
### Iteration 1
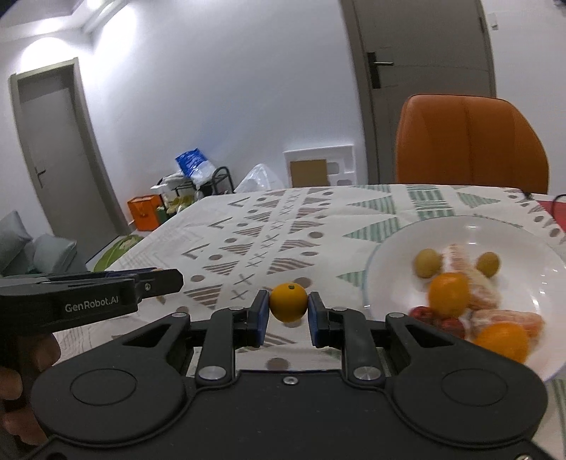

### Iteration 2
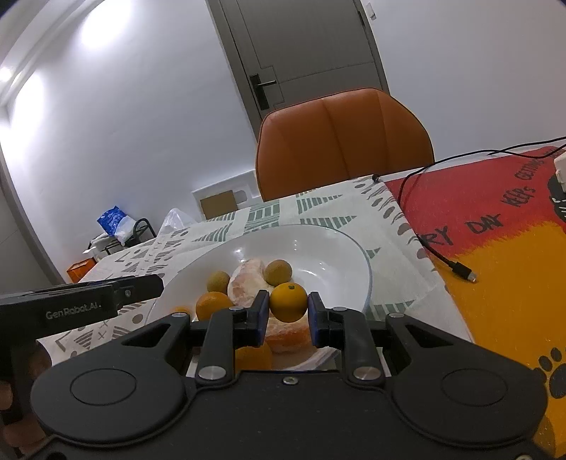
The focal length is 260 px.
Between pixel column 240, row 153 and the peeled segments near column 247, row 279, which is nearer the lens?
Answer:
peeled segments near column 247, row 279
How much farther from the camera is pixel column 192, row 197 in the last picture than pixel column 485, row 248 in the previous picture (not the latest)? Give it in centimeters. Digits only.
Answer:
150
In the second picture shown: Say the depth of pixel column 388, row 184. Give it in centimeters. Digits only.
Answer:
39
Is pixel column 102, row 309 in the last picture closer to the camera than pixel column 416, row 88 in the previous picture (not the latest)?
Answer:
yep
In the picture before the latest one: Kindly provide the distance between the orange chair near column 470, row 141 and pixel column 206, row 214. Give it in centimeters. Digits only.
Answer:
68
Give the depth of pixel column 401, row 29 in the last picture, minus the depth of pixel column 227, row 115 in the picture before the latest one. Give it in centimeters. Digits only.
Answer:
-80
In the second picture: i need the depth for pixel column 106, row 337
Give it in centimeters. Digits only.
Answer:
26
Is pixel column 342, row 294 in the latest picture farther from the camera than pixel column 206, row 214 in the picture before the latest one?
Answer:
nope
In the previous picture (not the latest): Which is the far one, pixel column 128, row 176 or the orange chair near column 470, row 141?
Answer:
pixel column 128, row 176
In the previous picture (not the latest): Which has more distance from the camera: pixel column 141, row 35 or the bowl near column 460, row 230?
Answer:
pixel column 141, row 35
